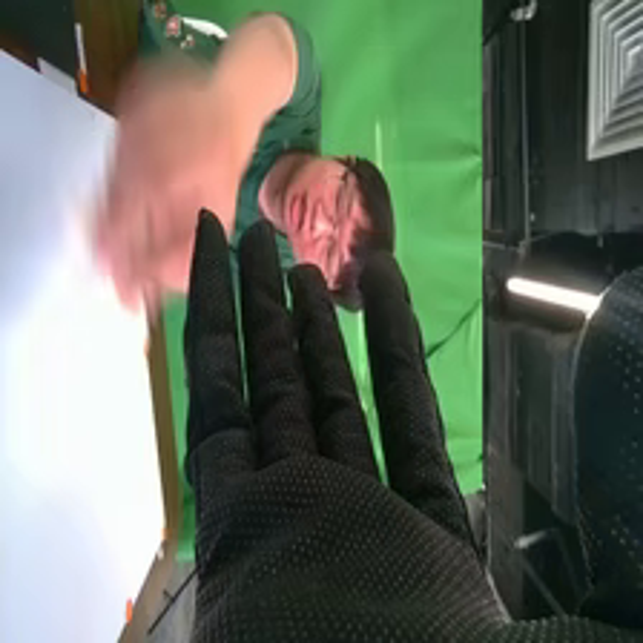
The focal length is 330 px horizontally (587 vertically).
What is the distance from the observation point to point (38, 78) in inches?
10.04

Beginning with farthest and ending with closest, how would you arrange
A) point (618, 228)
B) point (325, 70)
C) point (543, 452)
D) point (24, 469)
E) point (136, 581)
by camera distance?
1. point (543, 452)
2. point (618, 228)
3. point (325, 70)
4. point (136, 581)
5. point (24, 469)

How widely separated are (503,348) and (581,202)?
2.986 ft

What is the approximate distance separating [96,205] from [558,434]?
2.608m

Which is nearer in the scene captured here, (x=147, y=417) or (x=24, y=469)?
(x=24, y=469)

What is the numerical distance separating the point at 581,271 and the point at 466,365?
1075 millimetres

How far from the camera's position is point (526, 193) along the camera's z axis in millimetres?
2294

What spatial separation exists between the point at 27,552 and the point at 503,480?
3.138 m

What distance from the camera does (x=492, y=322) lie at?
2.773m

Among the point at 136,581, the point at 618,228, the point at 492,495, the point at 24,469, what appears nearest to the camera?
the point at 24,469

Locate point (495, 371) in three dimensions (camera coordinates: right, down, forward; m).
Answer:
(1.461, 0.252, 2.765)

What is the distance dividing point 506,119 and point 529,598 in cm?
221.3

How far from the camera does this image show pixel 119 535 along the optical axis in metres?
0.319

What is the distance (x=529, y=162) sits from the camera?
2258 mm

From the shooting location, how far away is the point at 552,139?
80.91 inches

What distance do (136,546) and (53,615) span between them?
11.4 cm

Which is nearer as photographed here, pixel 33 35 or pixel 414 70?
pixel 33 35

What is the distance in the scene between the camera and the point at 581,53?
1846 mm

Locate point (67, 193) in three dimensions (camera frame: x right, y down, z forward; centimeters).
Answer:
(-22.2, -6.1, 27.7)

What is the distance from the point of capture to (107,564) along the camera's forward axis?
29.9 centimetres

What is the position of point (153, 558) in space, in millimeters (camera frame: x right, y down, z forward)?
(-205, 161, 385)

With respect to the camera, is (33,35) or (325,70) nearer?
(33,35)

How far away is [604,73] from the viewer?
160.9 centimetres
